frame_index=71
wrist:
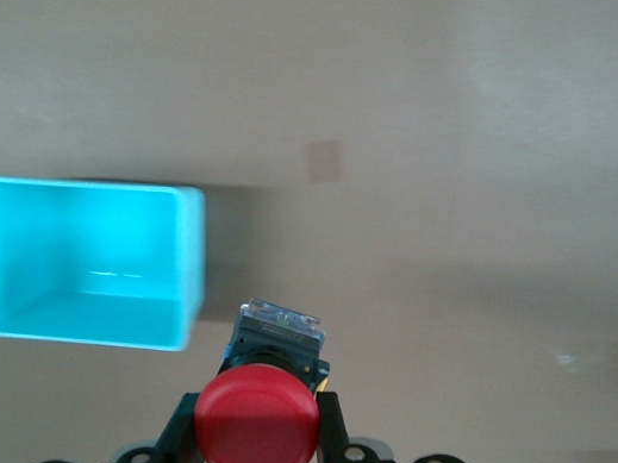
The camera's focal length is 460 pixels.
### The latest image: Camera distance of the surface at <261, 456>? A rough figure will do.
134 millimetres

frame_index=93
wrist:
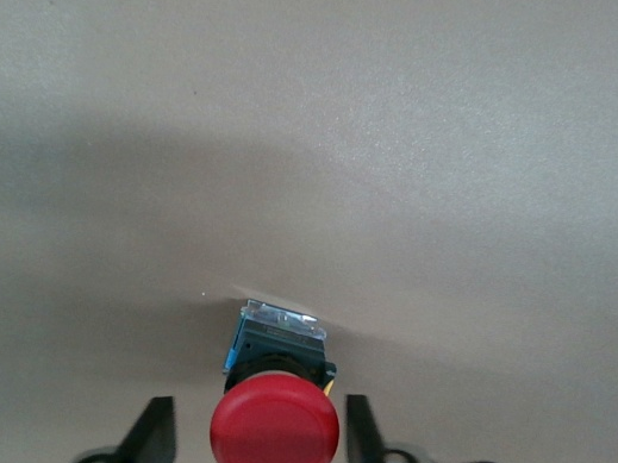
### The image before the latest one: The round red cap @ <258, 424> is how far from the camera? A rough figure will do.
132 millimetres

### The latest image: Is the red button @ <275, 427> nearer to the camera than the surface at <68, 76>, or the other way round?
the red button @ <275, 427>

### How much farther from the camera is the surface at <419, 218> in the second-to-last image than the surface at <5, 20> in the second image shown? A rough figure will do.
173 millimetres

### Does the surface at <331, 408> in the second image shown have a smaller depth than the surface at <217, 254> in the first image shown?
yep

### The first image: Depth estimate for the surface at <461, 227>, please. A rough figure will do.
347 millimetres

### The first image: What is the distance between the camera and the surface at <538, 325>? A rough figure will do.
360 millimetres

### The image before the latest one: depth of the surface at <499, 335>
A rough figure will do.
362 millimetres

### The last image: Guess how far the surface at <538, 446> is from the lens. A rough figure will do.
227 millimetres

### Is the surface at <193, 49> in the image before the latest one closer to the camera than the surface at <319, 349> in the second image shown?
nope

